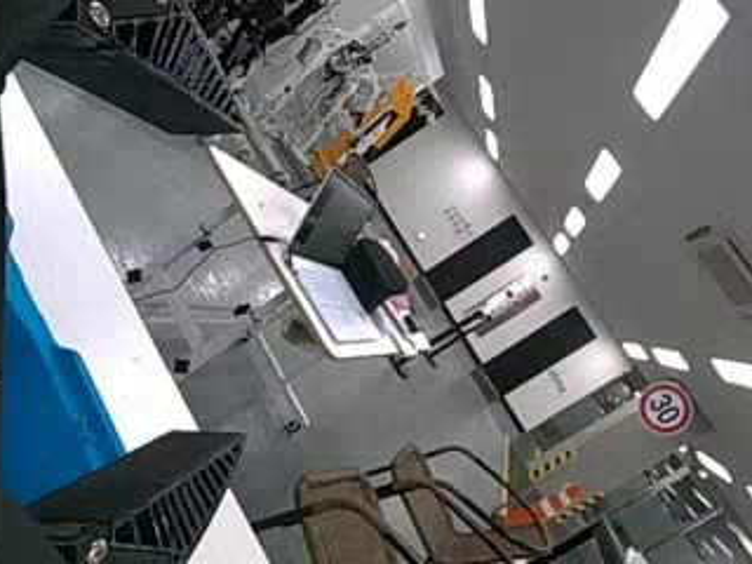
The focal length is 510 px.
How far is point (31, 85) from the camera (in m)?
2.041
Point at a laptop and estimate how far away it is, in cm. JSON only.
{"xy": [339, 210], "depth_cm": 131.1}
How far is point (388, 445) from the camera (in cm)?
332.7
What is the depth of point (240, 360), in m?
2.220
